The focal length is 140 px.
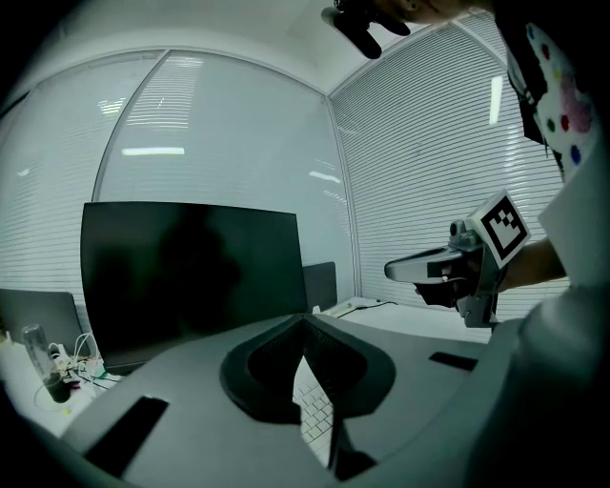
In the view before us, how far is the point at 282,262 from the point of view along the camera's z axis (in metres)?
0.493

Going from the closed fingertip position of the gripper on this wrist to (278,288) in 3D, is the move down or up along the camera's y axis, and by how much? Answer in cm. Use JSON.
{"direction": "down", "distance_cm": 9.8}

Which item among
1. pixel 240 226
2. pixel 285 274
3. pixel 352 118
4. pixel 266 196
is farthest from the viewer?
pixel 352 118

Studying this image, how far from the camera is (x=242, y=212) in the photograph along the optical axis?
1.366 ft

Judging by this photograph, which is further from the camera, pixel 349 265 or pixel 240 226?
pixel 349 265

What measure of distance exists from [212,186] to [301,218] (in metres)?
0.442

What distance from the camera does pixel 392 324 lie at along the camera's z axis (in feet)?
1.624

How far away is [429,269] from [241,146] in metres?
0.806

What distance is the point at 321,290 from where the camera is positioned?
2.235ft

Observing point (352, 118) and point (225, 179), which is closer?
point (225, 179)

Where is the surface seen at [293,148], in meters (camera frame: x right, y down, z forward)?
(-0.068, -0.559, 0.752)

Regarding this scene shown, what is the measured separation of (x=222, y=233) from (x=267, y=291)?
0.722 feet

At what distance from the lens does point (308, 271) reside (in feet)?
2.105

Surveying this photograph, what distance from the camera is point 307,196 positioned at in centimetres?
77.2

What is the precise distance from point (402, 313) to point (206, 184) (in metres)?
1.045

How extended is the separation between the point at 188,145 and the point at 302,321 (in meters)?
0.775

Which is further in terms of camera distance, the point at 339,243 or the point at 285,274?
the point at 339,243

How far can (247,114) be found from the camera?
601 millimetres

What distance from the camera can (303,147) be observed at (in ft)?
2.625

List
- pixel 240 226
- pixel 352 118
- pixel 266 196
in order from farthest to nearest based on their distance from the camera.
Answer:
pixel 352 118 > pixel 266 196 > pixel 240 226

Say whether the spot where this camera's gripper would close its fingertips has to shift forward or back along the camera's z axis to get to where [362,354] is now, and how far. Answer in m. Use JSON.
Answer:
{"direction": "back", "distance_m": 0.058}

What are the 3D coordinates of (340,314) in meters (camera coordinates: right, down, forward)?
(0.177, 0.348, 0.654)

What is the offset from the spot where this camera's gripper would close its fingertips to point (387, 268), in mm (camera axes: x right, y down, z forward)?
(112, -17, 80)

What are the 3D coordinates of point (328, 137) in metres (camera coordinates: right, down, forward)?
(0.182, -0.813, 0.951)

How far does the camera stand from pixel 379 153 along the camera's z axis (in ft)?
2.324

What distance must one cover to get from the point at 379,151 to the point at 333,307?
0.937 metres

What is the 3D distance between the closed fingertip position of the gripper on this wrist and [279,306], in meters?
0.391
